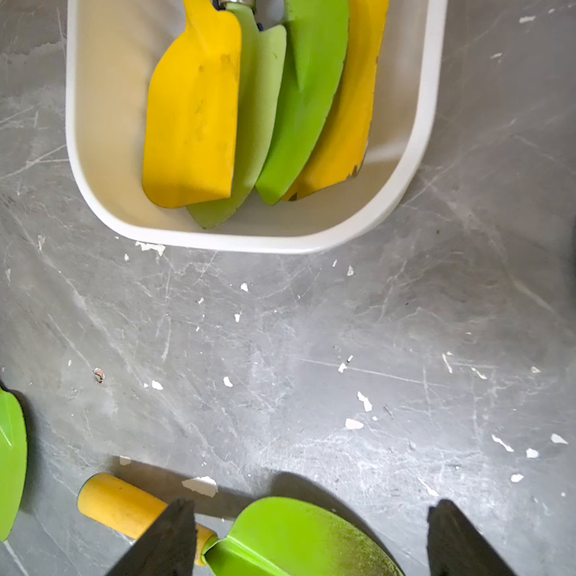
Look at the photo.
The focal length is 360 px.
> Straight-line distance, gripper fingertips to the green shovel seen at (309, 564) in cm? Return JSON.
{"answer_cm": 12.3}
